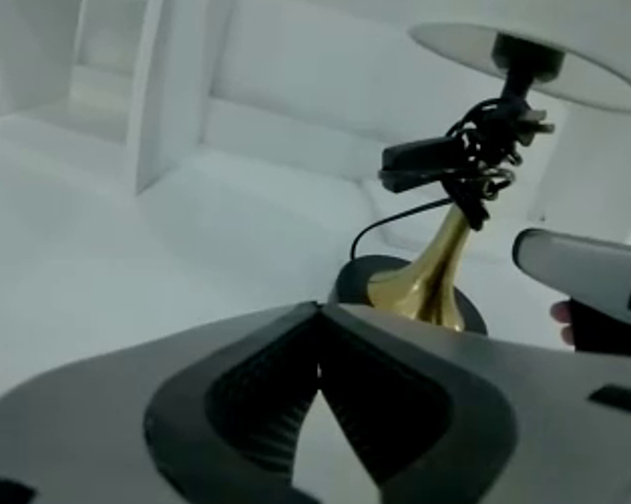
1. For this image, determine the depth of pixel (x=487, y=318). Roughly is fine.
31 centimetres
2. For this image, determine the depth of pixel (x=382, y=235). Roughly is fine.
39 centimetres
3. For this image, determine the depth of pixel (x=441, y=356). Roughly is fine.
8 centimetres
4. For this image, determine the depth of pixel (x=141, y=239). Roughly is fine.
25 centimetres
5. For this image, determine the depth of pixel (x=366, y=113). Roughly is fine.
48 centimetres
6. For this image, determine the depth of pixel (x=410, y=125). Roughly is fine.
49 centimetres
